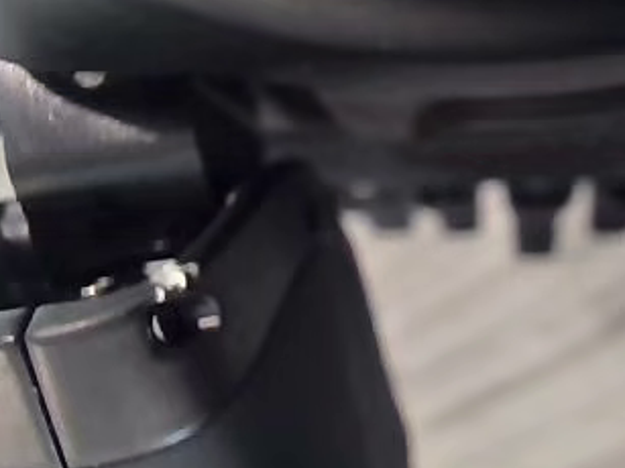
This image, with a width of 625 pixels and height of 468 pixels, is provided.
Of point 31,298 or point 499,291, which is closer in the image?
point 31,298

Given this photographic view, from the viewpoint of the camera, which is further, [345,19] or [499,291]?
[499,291]

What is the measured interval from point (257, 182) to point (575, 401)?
58.0cm

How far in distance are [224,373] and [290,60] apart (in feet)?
0.10

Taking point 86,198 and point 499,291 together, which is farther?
point 499,291

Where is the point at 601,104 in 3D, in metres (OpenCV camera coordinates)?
(0.029, -0.013, 0.059)

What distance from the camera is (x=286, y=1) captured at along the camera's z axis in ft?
0.20

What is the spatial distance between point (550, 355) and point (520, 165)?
565mm

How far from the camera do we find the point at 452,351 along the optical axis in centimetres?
64.8

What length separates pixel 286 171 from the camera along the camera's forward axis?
0.223 feet

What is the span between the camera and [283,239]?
0.07 metres

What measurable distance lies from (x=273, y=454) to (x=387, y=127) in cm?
3.6

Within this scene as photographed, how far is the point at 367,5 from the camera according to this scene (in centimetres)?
5.9

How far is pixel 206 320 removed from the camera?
0.06 metres

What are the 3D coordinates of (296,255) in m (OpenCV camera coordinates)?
(-0.002, 0.002, 0.066)

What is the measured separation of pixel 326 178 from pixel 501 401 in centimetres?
59.6

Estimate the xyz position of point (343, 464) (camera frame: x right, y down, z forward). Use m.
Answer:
(0.003, 0.025, 0.065)

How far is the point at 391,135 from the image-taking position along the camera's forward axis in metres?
0.07

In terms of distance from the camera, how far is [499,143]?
6.8 cm

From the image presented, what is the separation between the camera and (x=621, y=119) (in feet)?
0.20
